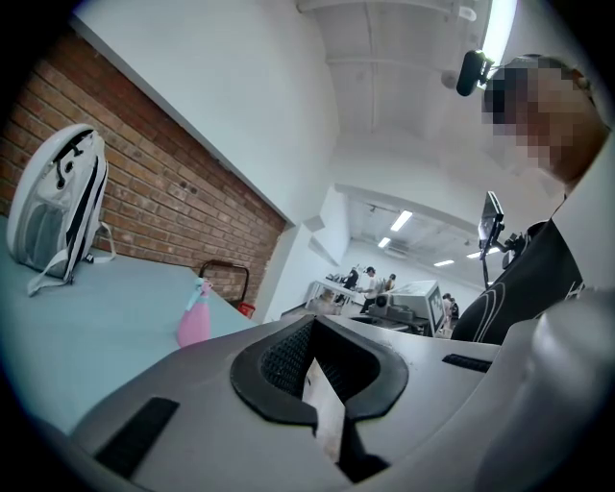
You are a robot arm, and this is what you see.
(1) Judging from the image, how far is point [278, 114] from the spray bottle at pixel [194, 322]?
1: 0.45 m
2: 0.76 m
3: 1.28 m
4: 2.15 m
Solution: 3
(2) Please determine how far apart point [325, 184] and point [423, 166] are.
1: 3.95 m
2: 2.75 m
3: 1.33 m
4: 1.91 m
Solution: 3
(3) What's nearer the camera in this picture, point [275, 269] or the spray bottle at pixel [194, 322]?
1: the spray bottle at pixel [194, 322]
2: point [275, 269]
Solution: 1
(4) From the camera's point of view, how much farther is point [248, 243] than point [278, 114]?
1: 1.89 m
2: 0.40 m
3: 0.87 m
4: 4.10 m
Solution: 2
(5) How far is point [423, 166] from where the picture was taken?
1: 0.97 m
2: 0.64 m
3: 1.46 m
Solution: 3
